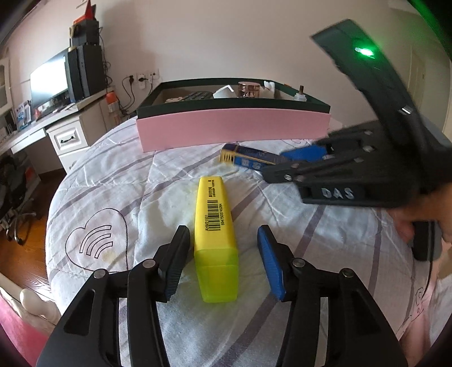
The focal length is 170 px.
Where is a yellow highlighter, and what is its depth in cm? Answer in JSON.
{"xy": [215, 246], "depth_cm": 8.9}
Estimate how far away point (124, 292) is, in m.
0.061
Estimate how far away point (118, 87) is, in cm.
99.1
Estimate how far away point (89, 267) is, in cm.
8.7
